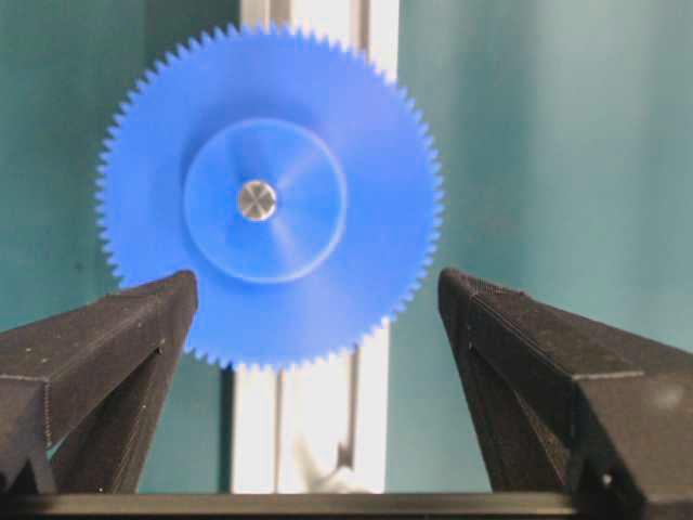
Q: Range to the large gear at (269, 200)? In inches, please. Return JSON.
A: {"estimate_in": 8.3}
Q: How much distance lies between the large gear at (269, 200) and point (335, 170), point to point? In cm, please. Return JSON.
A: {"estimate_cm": 2.7}
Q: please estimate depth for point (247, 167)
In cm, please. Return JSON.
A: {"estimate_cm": 22.0}
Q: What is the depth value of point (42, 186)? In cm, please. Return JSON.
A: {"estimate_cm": 29.1}
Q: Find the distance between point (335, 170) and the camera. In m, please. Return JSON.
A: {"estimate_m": 0.225}
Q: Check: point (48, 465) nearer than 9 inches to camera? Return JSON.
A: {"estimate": true}
